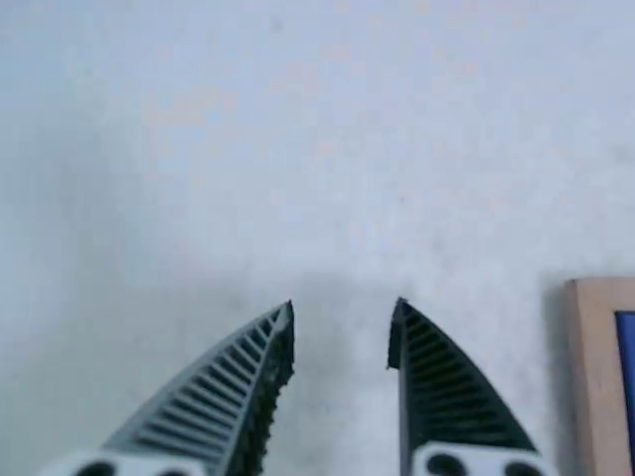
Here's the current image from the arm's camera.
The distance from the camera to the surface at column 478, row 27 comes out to 16.4 cm.
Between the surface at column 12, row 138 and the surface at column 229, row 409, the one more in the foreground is the surface at column 229, row 409.
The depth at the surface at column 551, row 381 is 14.5 cm.
